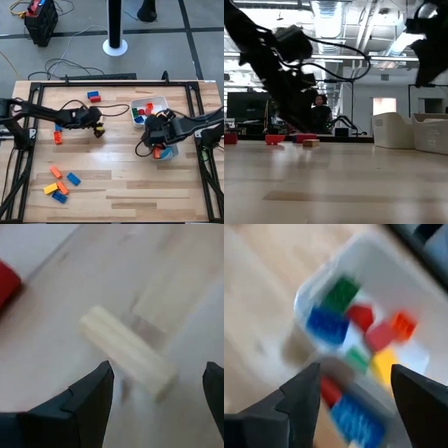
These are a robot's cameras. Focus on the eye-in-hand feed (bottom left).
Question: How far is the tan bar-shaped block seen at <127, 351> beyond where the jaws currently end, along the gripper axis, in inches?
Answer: 1.3 in

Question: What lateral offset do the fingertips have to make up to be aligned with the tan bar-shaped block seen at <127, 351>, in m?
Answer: Left 0.018 m

